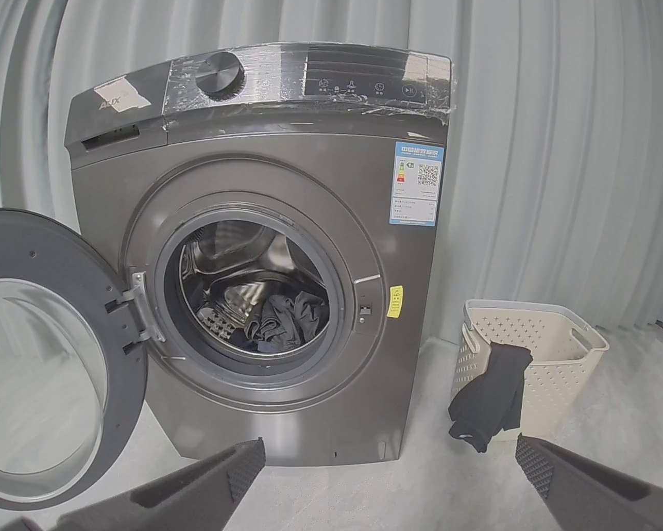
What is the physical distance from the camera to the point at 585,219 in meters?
0.850

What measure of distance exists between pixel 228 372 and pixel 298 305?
8.18 inches

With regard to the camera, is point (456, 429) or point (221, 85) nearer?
point (221, 85)

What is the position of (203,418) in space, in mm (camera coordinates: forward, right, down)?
(514, -298, 323)

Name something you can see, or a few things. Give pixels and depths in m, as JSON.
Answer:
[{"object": "dark garment", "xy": [489, 398], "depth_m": 0.474}, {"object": "cream laundry basket", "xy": [561, 367], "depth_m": 0.461}, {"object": "grey washing machine", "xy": [304, 408], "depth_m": 0.489}]

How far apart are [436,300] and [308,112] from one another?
90.8 centimetres

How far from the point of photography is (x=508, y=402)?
456 mm

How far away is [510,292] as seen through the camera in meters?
0.962

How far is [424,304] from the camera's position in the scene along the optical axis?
406mm

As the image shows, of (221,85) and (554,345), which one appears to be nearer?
(221,85)

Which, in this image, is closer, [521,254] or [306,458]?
[306,458]

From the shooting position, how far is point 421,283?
39.5 centimetres

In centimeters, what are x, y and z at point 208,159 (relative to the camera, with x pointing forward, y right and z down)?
(35.1, -16.9, -14.6)

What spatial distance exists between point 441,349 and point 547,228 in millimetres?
692

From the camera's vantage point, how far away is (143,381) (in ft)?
1.341

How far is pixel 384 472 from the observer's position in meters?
0.544

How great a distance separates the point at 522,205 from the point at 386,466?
101.7 cm

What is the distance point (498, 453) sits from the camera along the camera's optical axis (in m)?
0.533
